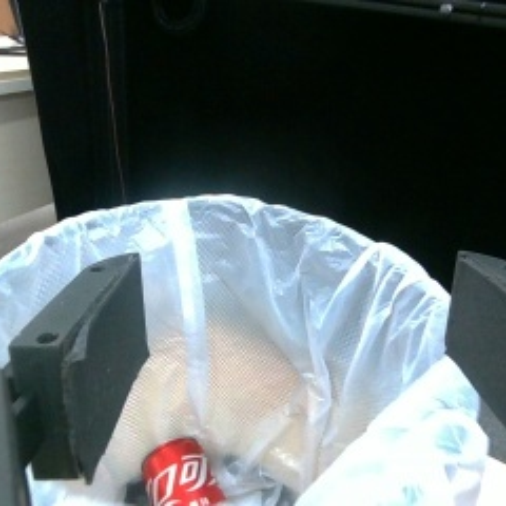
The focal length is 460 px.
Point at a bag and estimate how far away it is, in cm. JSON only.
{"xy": [270, 275], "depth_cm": 31.9}
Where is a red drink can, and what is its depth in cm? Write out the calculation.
Pixel: (182, 475)
Edge pixels: (144, 472), (211, 472)
Size in the image = 211 - 144 = 67 px
True size ≈ 5.5 cm
Distance from the camera = focal length * true size / size in the image = 460 * 5.5 / 67 = 37.8 cm
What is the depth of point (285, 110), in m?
1.18
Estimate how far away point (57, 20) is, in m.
1.12
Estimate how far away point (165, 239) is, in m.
0.30
